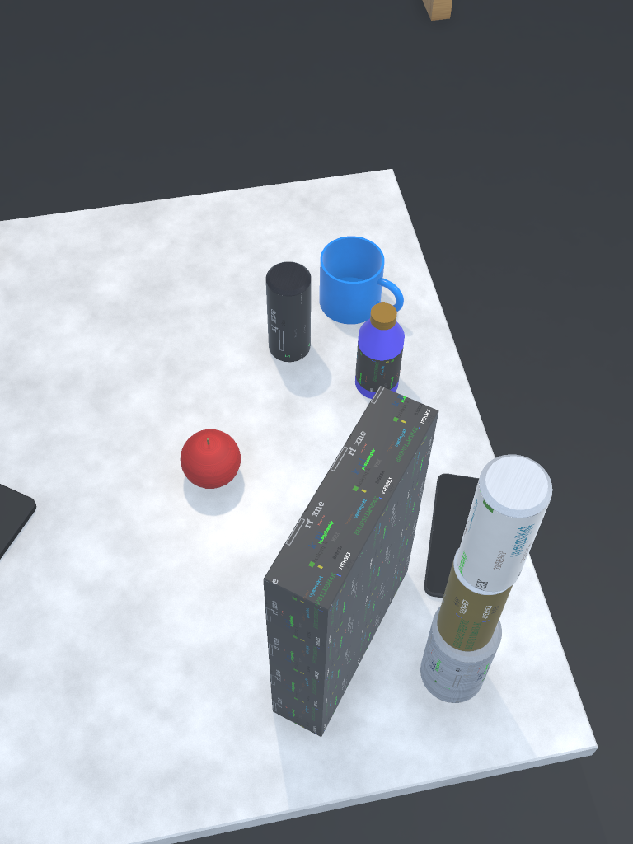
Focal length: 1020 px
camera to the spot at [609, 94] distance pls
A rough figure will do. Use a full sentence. Seen from the camera, the spot at [609, 94] lies at a depth of 261 centimeters.
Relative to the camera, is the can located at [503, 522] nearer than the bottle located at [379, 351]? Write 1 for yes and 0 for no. 1
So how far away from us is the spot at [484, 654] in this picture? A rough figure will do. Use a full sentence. The spot at [484, 654] is at a depth of 95 centimeters.
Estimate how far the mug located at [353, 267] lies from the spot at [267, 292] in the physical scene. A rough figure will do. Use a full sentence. The segment joining the spot at [267, 292] and the mug located at [353, 267] has a length of 19 centimeters.
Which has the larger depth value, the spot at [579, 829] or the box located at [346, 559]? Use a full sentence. Of the spot at [579, 829] and the box located at [346, 559], the one with the larger depth is the spot at [579, 829].
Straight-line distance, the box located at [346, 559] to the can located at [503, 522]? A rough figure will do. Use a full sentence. The segment joining the box located at [346, 559] and the can located at [503, 522] has a length of 13 centimeters.
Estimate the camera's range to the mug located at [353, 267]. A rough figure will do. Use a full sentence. The distance between the lens and the mug located at [353, 267] is 134 centimeters.
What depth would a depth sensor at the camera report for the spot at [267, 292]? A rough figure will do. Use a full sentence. Relative to the camera, the spot at [267, 292] sits at a depth of 120 centimeters.
